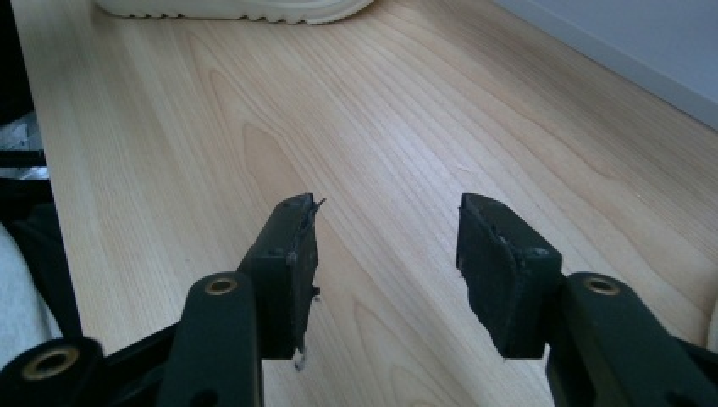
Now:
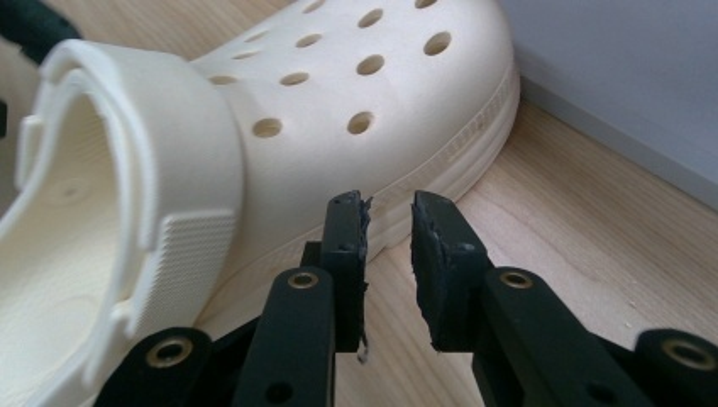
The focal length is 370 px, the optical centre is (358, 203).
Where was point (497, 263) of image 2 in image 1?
[527, 162]
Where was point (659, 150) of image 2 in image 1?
[671, 78]
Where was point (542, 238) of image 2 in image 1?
[566, 145]
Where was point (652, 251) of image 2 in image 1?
[657, 158]
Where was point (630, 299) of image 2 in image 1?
[635, 191]
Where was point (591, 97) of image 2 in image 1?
[618, 38]
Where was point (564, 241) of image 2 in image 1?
[585, 148]
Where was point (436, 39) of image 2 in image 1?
out of view
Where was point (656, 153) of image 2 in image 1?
[668, 81]
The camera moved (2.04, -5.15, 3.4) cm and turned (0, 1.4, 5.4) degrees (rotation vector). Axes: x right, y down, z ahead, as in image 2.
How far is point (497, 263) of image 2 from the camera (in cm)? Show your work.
In image 1: (527, 162)
Lens distortion: small
With the camera's turn undone = (527, 162) rotated by (0, -1.4, -5.4) degrees = (512, 147)
Shift in y = 147 - 263 = -116 px
Pixels from centre = 147 - 203 = -56 px
Depth = (focal length * move down - pixels from centre * move ahead) / shift = (370 * (-5.15) - (-56) * 3.4) / (-116) = (-1905.5 - (-190.4)) / (-116) = -1715.1 / (-116) = 14.8 cm
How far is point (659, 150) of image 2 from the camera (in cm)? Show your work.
In image 1: (671, 78)
Lens distortion: small
With the camera's turn undone = (671, 78) rotated by (0, -1.4, -5.4) degrees = (643, 53)
Shift in y = 53 - 150 = -97 px
Pixels from centre = 53 - 203 = -150 px
Depth = (focal length * move down - pixels from centre * move ahead) / shift = (370 * (-5.15) - (-150) * 3.4) / (-97) = (-1905.5 - (-510)) / (-97) = -1395.5 / (-97) = 14.4 cm
